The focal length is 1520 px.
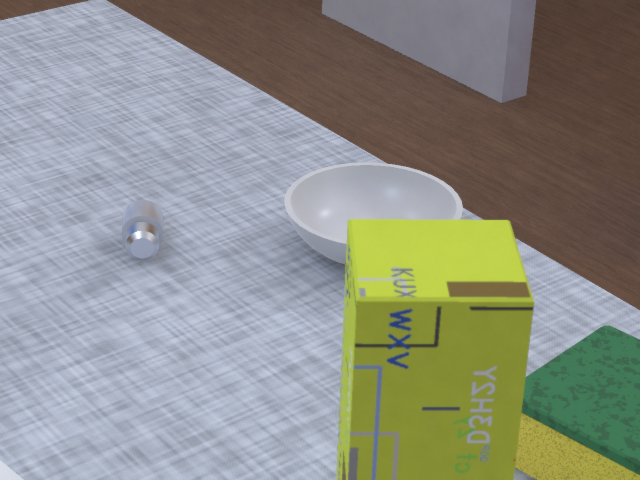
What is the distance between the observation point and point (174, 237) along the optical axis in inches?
29.94

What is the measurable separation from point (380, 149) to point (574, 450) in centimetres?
240.9

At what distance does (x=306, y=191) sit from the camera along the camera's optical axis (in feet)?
2.510

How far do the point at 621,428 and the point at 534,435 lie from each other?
35 millimetres

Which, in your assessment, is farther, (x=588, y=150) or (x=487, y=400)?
(x=588, y=150)

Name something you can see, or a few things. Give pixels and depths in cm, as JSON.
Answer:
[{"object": "bowl", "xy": [363, 198], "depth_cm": 78.0}]

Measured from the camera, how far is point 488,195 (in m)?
2.819

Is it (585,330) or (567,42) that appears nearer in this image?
(585,330)

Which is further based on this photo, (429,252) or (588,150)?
(588,150)

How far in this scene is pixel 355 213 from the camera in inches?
30.56

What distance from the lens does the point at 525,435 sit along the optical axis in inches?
23.38

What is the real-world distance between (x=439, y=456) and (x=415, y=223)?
0.191 feet

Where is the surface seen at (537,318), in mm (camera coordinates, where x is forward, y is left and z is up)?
(705, -101, -36)

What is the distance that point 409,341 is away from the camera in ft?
1.168

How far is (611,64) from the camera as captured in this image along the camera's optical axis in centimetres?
338.0

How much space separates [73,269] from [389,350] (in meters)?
0.397

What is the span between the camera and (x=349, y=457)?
37.2 cm

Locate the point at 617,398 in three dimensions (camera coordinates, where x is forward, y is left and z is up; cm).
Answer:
(59.2, -11.6, -6.2)
